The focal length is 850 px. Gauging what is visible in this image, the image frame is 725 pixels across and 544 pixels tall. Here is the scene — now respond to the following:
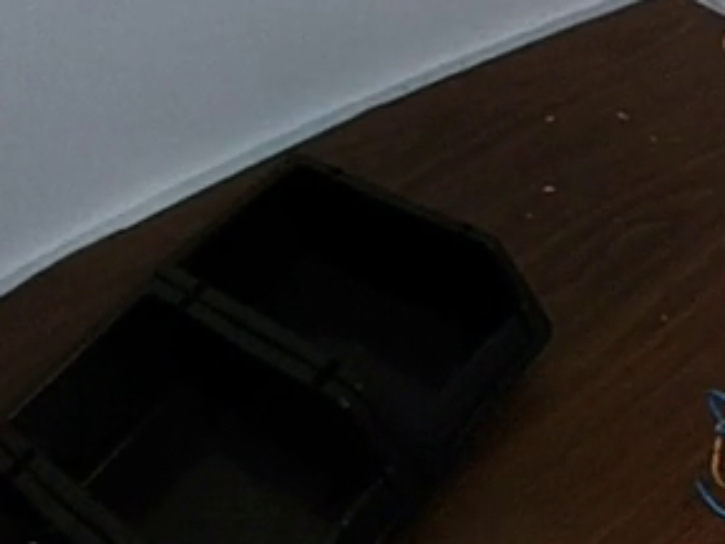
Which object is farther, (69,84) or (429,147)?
(429,147)

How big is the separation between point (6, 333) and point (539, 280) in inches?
13.94

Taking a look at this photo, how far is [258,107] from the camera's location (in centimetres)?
64.7

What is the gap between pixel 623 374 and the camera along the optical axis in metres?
0.466

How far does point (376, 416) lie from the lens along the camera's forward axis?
0.381m

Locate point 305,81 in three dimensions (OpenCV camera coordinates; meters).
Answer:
(-0.047, -0.149, 0.658)

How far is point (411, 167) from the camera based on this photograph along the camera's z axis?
2.018 ft

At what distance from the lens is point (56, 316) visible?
547 mm

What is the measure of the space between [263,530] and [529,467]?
0.143m

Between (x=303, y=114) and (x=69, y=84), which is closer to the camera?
(x=69, y=84)

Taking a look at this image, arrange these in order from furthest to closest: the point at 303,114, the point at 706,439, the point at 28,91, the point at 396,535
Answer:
the point at 303,114, the point at 28,91, the point at 706,439, the point at 396,535

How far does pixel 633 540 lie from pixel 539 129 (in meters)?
0.346

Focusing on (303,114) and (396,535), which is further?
(303,114)

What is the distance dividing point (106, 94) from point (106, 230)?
99mm

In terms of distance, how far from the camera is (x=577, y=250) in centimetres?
54.1

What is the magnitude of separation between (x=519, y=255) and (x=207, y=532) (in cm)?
26.2

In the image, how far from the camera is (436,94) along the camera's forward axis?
68.0cm

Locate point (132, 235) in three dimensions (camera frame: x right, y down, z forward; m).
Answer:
(-0.166, -0.027, 0.597)

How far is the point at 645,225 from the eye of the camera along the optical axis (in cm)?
55.3

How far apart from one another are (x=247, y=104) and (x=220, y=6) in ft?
0.286

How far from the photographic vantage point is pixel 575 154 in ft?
2.011

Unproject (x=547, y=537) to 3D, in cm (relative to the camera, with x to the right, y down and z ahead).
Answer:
(9.0, 13.3, 40.1)

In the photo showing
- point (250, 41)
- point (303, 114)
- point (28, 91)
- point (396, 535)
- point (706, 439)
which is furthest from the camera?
point (303, 114)
